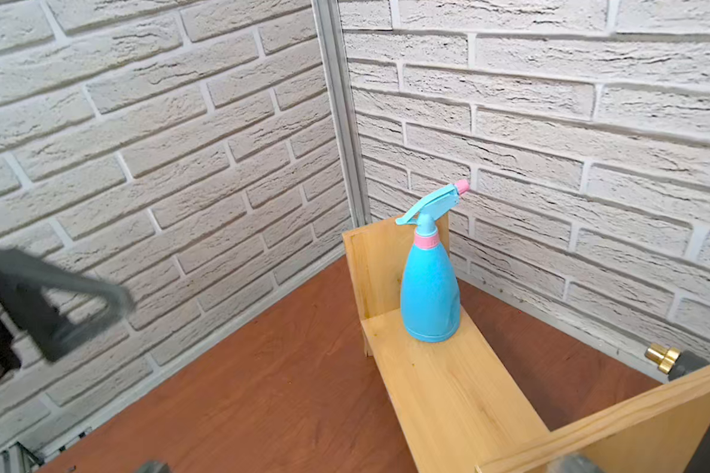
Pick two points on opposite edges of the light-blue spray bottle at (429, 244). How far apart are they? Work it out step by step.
Actual size ≈ 19.9 cm
Edges: (423, 341), (433, 191)
Size in the image = √((433 − 423)² + (341 − 191)²) = 150 px
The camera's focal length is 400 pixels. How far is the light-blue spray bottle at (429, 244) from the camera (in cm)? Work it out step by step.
Distance = focal length × actual size ÷ size in the image = 400 × 19.9 ÷ 150 = 53.1 cm
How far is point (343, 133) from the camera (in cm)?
84.4
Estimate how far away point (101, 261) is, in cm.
62.6
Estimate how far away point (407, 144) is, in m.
0.755
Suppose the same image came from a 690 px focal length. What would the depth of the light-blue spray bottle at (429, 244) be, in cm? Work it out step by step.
Distance = focal length × actual size ÷ size in the image = 690 × 19.9 ÷ 150 = 91.5 cm
